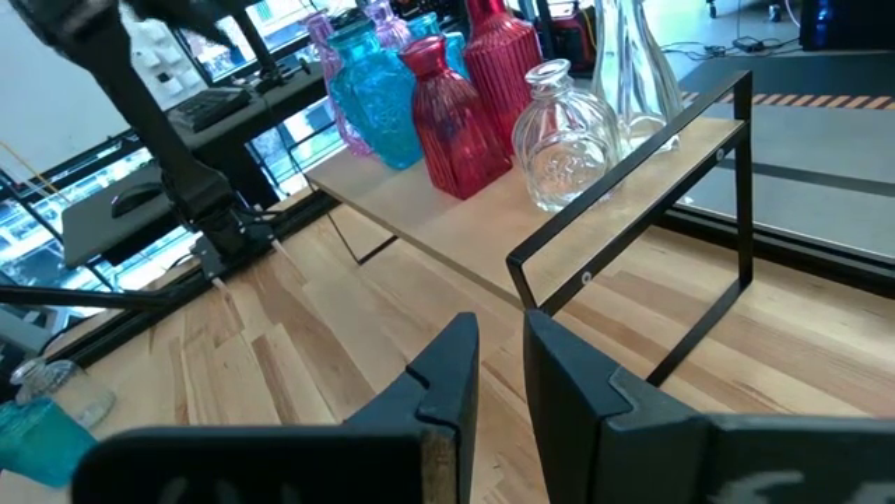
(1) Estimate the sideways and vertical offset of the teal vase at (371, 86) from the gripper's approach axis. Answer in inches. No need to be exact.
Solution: left: 3; up: 2
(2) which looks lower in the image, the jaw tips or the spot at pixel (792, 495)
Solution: the spot at pixel (792, 495)
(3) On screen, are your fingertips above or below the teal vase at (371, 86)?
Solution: below
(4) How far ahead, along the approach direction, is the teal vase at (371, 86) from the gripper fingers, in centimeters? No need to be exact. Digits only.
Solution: 32
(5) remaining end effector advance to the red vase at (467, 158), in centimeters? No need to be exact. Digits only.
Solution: 25
